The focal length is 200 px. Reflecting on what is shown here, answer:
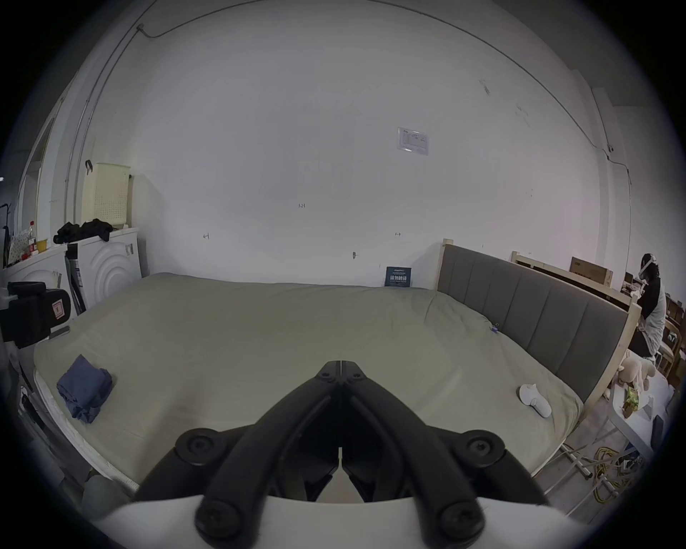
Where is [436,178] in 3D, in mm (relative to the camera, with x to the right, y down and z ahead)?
(622, -646, 1174)

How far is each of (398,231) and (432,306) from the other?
53.9 cm

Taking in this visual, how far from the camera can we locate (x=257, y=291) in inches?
39.61

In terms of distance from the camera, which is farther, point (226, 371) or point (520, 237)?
point (520, 237)

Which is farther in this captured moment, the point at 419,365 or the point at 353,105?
the point at 353,105

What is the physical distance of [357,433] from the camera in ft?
0.229

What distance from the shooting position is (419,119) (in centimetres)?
104.7

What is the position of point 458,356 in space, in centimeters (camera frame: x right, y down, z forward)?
(38.0, 26.7, 56.4)

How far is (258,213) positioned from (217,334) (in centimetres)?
79.2

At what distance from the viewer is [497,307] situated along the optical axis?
0.713m

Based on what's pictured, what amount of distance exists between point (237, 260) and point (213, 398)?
99.7 cm

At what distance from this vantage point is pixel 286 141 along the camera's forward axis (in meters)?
1.024

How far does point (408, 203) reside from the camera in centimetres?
120.7

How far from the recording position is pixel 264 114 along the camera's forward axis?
0.951 m

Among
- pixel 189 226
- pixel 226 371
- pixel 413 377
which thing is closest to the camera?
pixel 226 371

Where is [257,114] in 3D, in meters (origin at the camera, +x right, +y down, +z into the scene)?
(-0.538, -1.013, 0.943)

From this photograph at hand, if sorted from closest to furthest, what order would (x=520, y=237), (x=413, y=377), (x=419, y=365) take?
(x=413, y=377) < (x=419, y=365) < (x=520, y=237)

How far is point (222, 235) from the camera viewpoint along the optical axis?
113.5 centimetres

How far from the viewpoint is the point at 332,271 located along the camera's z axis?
127.0 cm

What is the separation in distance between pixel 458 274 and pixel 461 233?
443 millimetres

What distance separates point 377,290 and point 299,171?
0.850 m

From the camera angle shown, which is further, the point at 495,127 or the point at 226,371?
the point at 495,127

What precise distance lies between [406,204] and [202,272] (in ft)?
4.696
